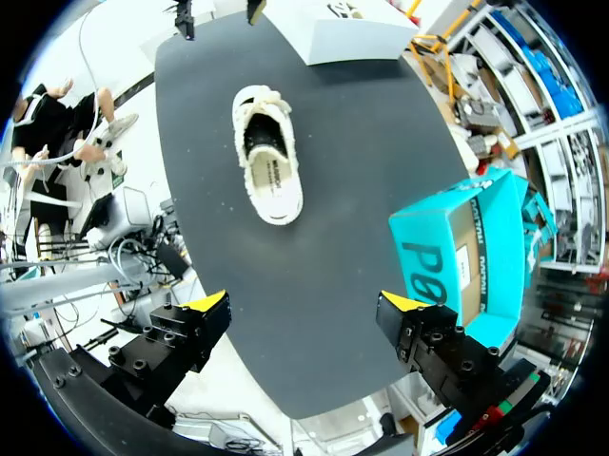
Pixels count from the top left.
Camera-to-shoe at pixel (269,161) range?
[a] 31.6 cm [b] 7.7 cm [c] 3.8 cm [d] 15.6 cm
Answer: [a]
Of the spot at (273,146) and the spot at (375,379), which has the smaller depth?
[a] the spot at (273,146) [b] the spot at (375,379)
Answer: [a]
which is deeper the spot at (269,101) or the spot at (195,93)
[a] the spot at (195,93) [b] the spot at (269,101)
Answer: [a]
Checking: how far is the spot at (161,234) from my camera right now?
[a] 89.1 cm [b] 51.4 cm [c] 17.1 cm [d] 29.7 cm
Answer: [a]
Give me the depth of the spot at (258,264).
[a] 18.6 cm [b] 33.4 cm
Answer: [b]
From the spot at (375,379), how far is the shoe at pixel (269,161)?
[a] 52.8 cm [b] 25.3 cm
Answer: [a]
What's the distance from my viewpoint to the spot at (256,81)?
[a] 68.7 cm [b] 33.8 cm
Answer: [b]
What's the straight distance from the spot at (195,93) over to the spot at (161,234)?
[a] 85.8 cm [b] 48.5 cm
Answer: [a]
